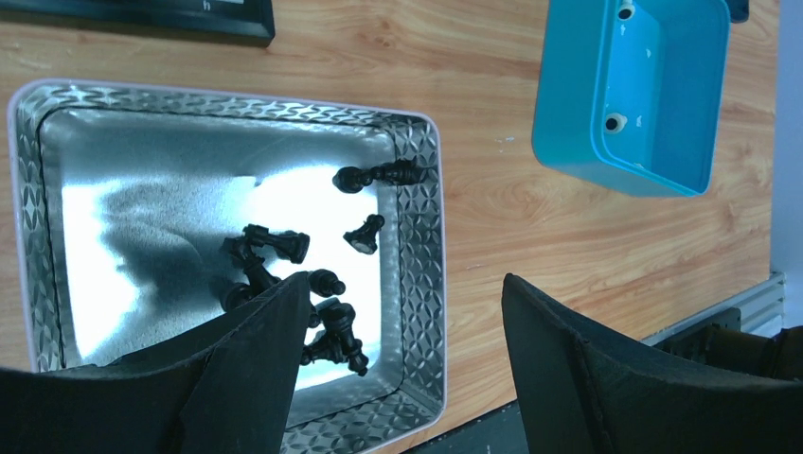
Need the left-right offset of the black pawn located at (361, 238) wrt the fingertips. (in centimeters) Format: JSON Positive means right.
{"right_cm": -2.7}
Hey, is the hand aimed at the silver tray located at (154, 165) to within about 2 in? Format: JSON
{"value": false}
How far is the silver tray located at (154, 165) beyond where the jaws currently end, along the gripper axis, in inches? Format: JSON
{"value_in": 2.4}
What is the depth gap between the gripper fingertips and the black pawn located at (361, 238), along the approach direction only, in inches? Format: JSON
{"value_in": 2.6}
